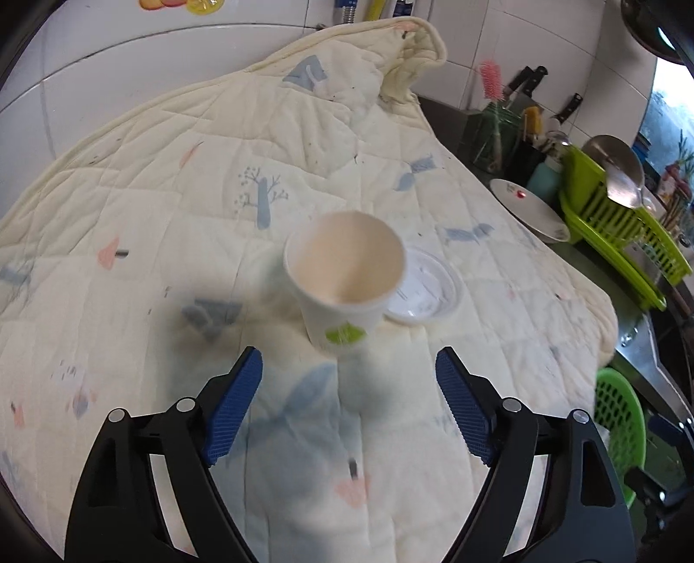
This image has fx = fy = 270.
Pick the nearer of the white plastic lid at (423,288) and the green logo at (345,334).

From the camera's viewpoint, the closer of the white plastic lid at (423,288) and the green logo at (345,334) is the green logo.

What's the range from the camera to the cream quilted cloth at (173,195), in metres?

The distance from the camera to the cream quilted cloth at (173,195) is 0.193 m.

More than 0.1 m between the camera and the spot at pixel (412,329)? Return a boolean.

true

